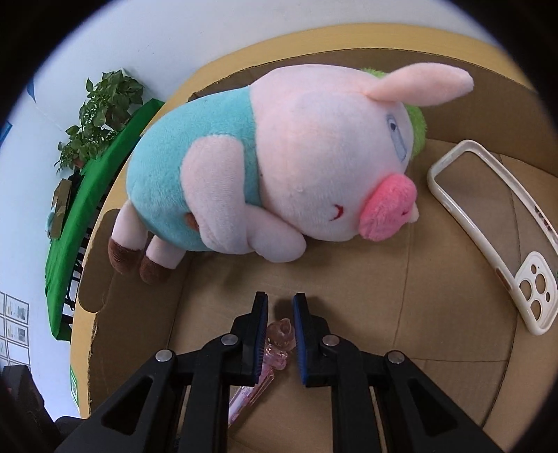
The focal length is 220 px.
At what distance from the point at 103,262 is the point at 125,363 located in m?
0.087

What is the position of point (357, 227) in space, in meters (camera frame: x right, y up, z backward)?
(0.036, 0.006, -0.096)

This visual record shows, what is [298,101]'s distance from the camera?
69mm

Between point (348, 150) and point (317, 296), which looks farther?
point (317, 296)

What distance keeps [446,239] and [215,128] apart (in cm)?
14.2

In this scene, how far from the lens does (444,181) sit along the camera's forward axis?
0.380 ft

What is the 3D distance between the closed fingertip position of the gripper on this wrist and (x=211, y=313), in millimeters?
60

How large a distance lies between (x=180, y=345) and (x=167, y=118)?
0.167 meters

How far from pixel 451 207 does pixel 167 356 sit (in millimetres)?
169

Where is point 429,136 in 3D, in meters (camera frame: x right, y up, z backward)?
(0.123, 0.086, -0.130)

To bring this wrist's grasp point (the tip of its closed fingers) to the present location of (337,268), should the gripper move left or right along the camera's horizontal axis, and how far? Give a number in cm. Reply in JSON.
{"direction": "right", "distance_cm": 3.4}

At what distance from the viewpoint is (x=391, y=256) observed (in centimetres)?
11.7

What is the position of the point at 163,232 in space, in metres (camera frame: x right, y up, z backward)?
(-0.064, 0.004, -0.106)

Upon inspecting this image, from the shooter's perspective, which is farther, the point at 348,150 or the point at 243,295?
the point at 243,295

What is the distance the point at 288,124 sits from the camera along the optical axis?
71mm

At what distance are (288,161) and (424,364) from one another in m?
0.128

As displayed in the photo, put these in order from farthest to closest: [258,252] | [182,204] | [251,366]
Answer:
[258,252] > [182,204] > [251,366]

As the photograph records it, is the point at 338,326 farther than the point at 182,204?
Yes

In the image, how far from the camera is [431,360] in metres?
0.085

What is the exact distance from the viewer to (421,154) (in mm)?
130

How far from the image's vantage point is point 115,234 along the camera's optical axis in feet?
0.299

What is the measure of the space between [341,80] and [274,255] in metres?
0.091

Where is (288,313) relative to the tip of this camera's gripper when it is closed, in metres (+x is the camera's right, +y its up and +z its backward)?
(0.004, -0.010, 0.000)

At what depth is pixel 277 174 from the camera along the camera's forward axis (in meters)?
0.079

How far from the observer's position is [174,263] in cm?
14.2

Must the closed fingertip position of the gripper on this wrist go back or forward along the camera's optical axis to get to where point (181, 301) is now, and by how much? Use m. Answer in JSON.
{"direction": "forward", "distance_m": 0.037}

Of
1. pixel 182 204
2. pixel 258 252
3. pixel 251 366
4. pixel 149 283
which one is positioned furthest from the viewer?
pixel 149 283
